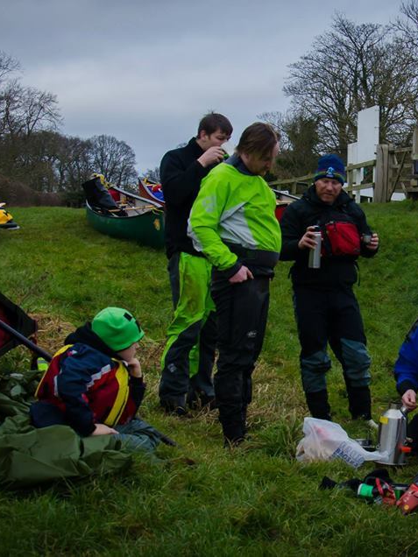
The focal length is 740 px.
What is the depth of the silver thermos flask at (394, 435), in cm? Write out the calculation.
Edge pixels: (393, 404), (390, 465)
Actual span: about 38.1 cm
Span in the image = sqrt((393 - 390)^2 + (465 - 404)^2) = 61 px
Distance = focal length * actual span / span in the image = 740 * 38.1 / 61 = 462.2 cm
